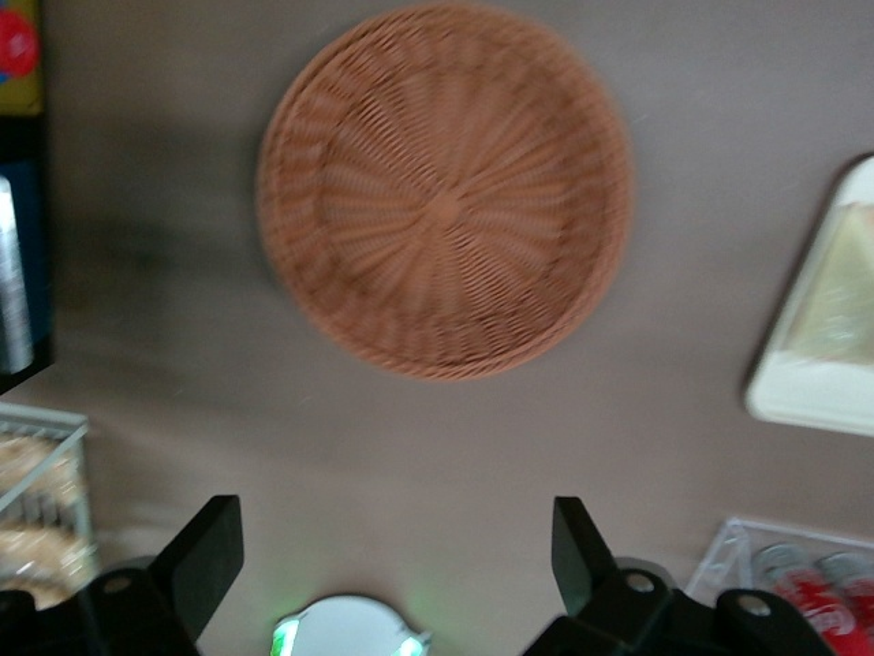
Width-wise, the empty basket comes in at 11.4 inches.
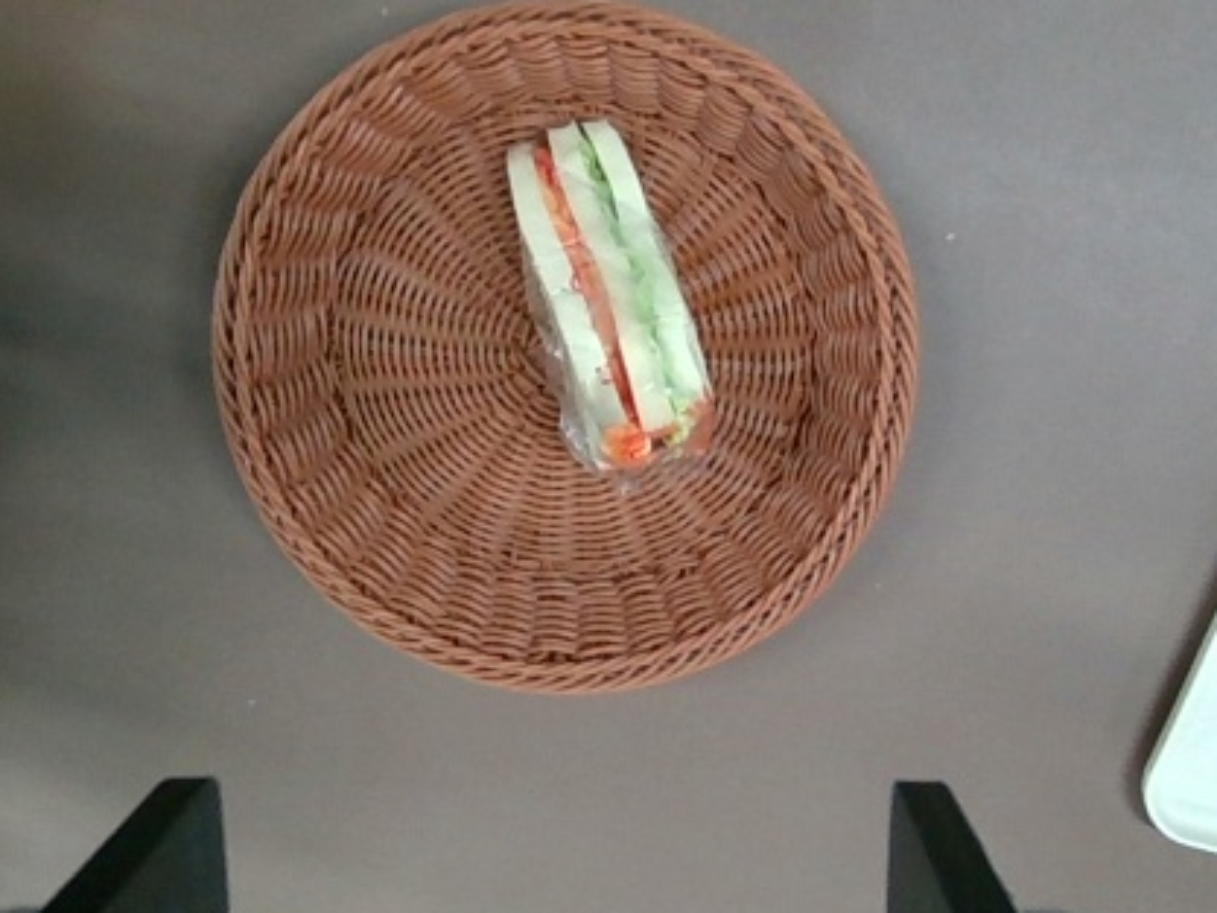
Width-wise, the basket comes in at 11.6 inches.
